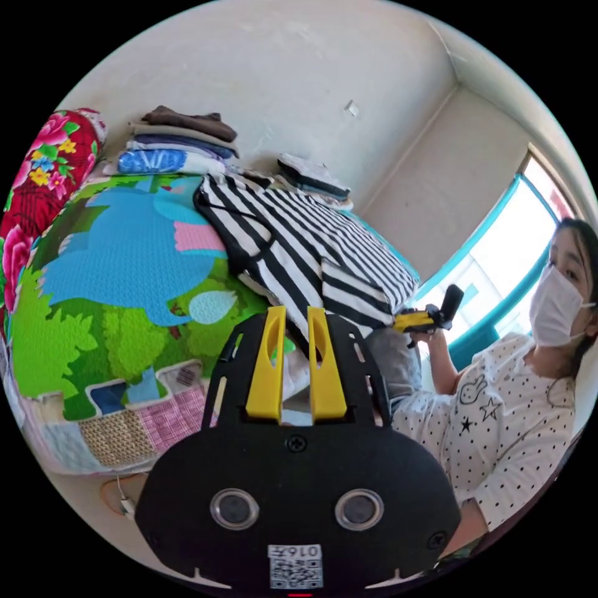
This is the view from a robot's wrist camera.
Estimate how far from the lens point [218, 161] is. Give it in inches. Digits only. -> 20.0
What distance separates point [180, 362] from the camera? Give it in inches. Digits only. -> 6.0
Along the viewing direction, how far away is point [389, 311]? Give it in inches. Digits only. -> 17.1
